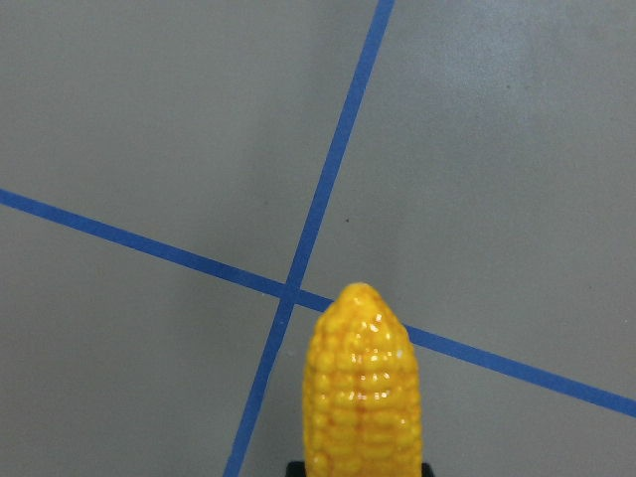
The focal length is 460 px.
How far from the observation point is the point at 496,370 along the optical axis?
294mm

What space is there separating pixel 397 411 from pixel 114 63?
29.7cm

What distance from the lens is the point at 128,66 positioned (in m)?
0.31

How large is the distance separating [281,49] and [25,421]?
314 millimetres

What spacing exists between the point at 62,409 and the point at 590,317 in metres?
0.36

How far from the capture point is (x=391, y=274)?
29.8 cm

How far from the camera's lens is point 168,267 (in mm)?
311

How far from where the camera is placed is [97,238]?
315mm

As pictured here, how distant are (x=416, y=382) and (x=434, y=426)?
7.48 inches

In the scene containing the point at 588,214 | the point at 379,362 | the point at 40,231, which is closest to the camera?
the point at 379,362

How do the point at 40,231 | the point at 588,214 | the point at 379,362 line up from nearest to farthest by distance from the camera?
1. the point at 379,362
2. the point at 588,214
3. the point at 40,231

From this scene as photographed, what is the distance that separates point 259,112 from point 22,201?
178mm

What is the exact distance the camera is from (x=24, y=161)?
0.32 m

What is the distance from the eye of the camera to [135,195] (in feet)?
1.02

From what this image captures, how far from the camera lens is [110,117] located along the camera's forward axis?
1.026 feet

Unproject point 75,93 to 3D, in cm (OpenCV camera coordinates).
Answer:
(-16.7, -9.8, 31.4)

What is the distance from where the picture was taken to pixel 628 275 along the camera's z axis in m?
0.29

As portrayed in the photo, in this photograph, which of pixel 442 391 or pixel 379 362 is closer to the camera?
pixel 379 362

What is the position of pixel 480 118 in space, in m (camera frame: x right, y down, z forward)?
(0.103, -0.075, 0.291)

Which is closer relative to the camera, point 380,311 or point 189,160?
point 380,311

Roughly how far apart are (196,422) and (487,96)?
288mm

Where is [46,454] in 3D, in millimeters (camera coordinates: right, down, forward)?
(-192, 154, 322)

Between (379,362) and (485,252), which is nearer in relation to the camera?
(379,362)
